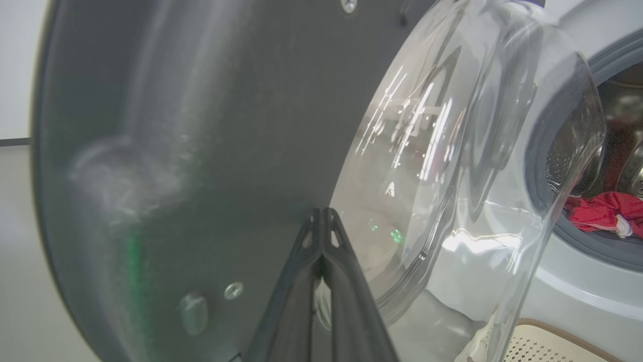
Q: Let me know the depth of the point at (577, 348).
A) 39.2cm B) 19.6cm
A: A
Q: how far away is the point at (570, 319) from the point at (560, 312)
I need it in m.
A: 0.017m
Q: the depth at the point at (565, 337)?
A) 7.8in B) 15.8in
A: B
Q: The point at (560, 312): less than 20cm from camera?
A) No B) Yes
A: A
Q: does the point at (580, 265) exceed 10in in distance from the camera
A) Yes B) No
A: A
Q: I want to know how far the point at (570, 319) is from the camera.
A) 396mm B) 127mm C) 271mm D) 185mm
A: A
